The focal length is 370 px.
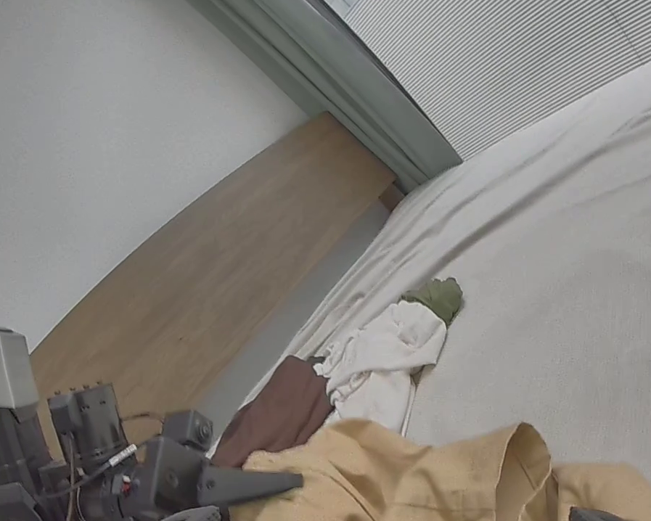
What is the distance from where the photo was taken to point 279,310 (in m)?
1.118

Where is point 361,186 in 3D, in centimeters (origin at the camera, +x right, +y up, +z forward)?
(12.9, 27.2, 139.3)

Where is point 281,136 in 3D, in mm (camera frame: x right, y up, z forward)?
(-169, 466, 1429)

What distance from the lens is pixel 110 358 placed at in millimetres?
859

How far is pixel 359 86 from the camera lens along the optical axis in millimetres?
1277

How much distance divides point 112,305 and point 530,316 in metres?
0.939

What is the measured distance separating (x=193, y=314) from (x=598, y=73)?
52.12 inches

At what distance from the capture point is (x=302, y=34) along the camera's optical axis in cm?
124.7

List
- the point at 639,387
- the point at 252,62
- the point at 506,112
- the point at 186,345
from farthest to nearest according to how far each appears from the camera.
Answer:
the point at 252,62 → the point at 506,112 → the point at 186,345 → the point at 639,387

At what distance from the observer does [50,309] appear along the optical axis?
0.881 meters

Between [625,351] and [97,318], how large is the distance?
40.82 inches

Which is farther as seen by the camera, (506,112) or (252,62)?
(252,62)

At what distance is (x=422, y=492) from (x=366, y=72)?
132.9 centimetres

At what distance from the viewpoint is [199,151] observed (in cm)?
124.1

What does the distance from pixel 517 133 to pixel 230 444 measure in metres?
1.118

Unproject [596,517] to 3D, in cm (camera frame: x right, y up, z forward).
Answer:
(6.3, -6.0, 6.1)

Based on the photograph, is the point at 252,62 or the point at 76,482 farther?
the point at 252,62

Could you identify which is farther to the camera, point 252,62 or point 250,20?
point 252,62

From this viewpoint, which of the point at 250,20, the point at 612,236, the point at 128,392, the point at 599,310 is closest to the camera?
the point at 599,310

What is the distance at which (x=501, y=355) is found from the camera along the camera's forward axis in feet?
1.121

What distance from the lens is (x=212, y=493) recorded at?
8.48 inches

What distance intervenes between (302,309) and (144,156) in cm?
68.8

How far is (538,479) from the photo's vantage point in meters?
0.152
